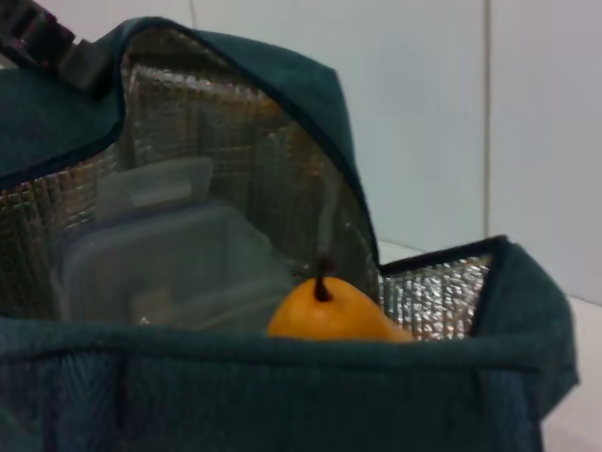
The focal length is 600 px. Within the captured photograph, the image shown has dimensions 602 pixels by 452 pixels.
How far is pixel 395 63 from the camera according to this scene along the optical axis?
484mm

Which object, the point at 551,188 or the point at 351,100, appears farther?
the point at 351,100

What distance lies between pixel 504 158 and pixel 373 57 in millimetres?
138

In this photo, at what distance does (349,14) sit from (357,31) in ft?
0.050

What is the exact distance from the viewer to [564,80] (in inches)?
15.51

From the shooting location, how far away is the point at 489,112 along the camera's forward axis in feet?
1.446

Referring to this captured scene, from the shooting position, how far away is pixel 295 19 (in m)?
0.554

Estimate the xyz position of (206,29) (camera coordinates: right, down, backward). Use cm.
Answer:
(-10.2, -21.3, -65.9)

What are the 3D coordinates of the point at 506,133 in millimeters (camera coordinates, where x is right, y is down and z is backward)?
(148, -66, -436)

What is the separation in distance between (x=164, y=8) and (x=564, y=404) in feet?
2.019

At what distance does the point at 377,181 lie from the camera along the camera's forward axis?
1.783ft

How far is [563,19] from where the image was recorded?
0.381 meters

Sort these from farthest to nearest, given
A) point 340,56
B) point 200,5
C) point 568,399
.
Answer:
point 200,5
point 340,56
point 568,399

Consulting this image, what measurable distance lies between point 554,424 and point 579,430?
0.039 ft

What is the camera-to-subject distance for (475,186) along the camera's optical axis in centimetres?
47.1

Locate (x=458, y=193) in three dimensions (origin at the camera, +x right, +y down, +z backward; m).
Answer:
(0.126, -0.026, -0.484)

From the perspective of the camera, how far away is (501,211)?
1.515ft

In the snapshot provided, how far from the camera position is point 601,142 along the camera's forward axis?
0.391m

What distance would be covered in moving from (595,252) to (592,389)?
115 mm

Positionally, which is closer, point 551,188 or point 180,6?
point 551,188

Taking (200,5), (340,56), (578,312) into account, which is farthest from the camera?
(200,5)

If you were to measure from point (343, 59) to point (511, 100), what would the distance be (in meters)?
0.158

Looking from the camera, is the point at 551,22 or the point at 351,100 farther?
the point at 351,100
